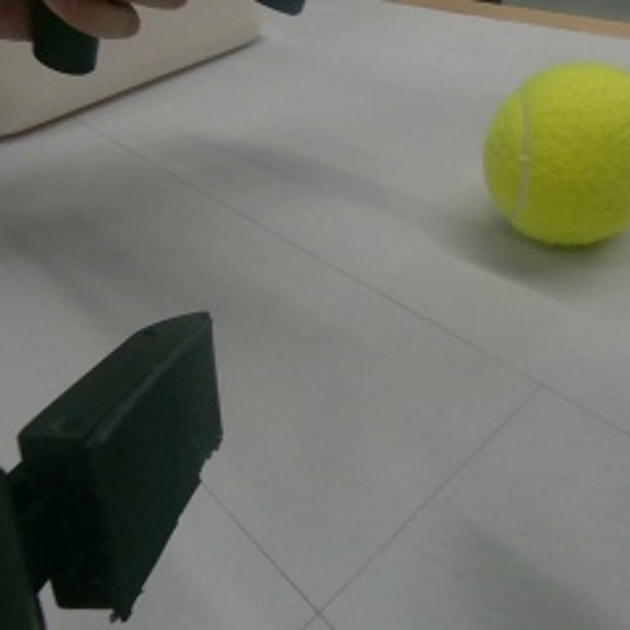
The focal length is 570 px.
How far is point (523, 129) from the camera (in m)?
0.197
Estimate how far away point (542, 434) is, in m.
0.167
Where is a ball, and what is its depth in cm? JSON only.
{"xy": [576, 156], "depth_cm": 19.0}
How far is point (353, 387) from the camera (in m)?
0.188
